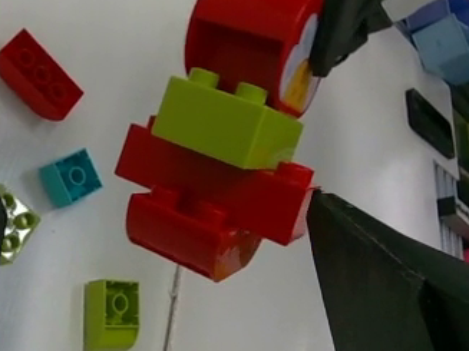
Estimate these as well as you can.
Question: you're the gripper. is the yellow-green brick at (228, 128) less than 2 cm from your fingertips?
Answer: no

